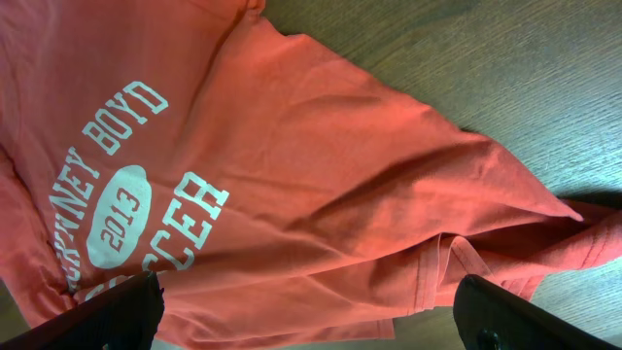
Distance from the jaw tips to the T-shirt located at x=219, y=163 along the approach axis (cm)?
20 cm

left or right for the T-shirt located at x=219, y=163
left

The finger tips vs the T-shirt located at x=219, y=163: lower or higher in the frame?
lower

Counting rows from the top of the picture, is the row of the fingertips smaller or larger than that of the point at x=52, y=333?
smaller

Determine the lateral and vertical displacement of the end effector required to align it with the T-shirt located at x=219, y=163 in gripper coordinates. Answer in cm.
left 9 cm, down 4 cm

